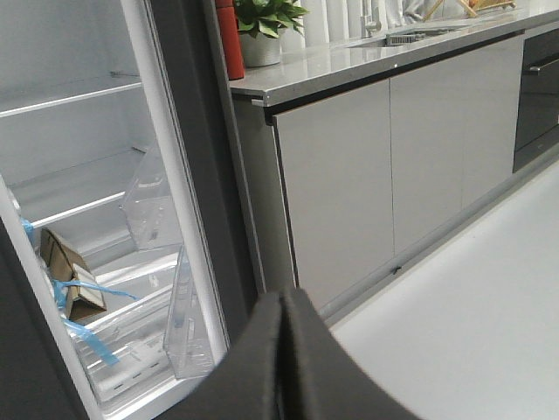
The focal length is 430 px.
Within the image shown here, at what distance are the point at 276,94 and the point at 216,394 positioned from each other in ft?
3.705

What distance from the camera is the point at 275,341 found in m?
0.087

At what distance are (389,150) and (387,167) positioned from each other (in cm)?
5.9

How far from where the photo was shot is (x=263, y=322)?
0.094m

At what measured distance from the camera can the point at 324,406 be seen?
65mm

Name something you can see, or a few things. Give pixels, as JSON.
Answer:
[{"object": "counter", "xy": [367, 57]}]

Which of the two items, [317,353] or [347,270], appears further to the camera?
[347,270]

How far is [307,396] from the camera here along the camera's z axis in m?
0.068

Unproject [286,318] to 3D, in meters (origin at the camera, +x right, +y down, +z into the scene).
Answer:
(0.001, 0.026, 0.096)

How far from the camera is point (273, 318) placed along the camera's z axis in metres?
0.096

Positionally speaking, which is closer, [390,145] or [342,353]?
[342,353]

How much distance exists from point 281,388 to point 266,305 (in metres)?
0.018

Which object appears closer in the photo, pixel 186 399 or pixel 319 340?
pixel 186 399

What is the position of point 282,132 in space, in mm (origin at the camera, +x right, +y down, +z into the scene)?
(-1, -186, 1164)

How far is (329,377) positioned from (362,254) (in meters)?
1.530

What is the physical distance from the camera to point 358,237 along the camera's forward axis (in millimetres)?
1523

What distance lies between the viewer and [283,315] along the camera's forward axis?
0.097m

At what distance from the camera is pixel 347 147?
135.9 cm
